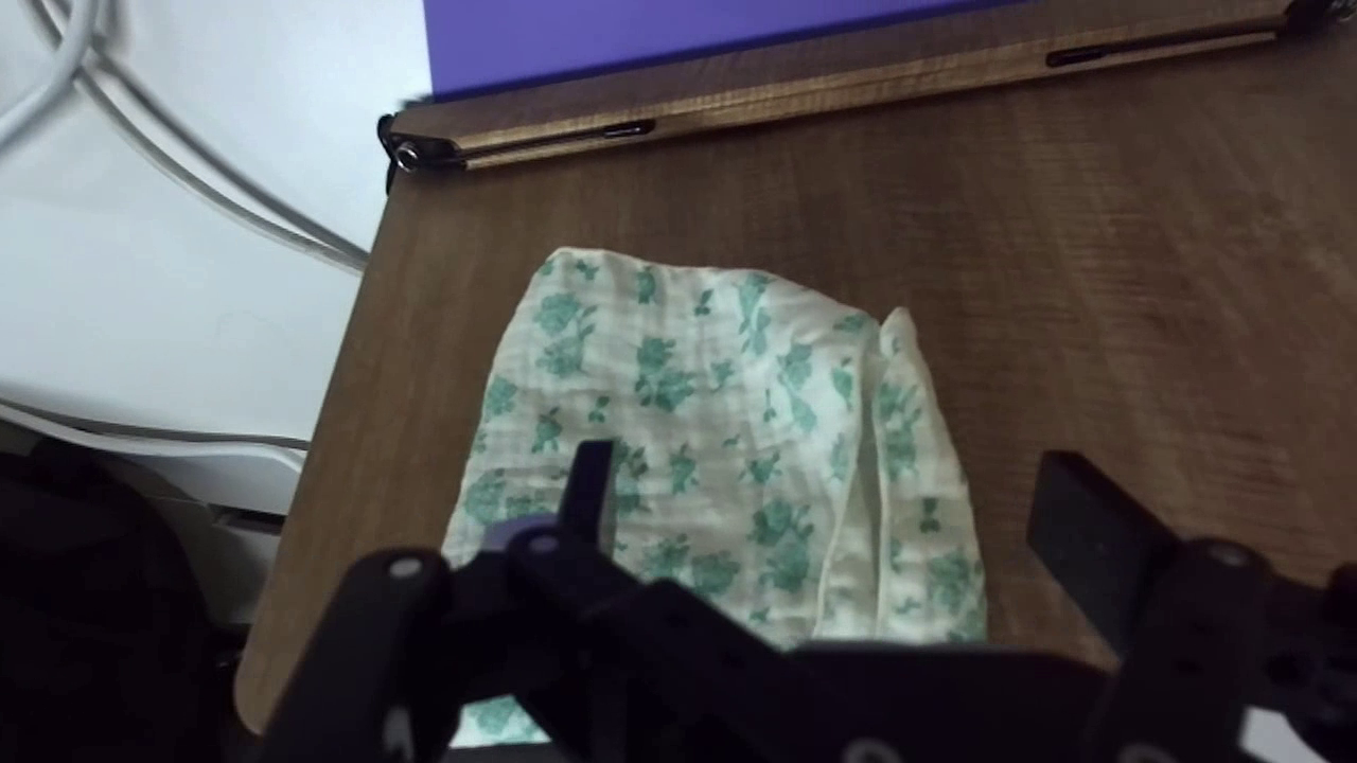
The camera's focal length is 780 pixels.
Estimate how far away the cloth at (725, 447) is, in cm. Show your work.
True size ≈ 14.0 cm
Endpoints: (487, 388), (971, 509)
Size in the image = sqrt((971 - 487)^2 + (509 - 388)^2) = 499 px
Distance from the camera = focal length * true size / size in the image = 780 * 14.0 / 499 = 21.9 cm
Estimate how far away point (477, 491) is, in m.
0.223
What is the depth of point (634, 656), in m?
0.087
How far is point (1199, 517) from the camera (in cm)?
20.0
